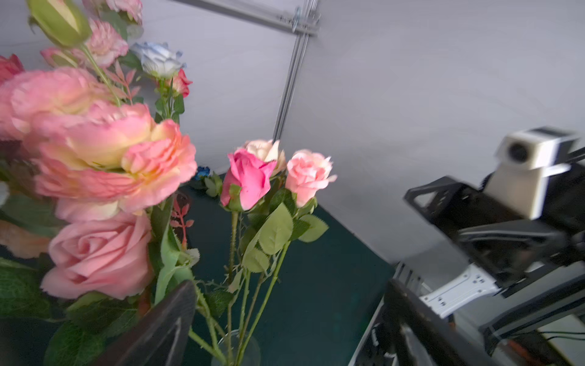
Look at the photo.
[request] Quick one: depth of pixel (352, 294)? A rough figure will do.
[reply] 0.63 metres
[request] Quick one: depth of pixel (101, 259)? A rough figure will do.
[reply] 0.12 metres
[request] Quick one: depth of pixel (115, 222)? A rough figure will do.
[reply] 0.14 metres
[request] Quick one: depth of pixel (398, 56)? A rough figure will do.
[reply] 0.62 metres
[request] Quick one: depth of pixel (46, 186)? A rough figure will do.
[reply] 0.10 metres
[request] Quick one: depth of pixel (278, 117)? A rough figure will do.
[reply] 0.99 metres
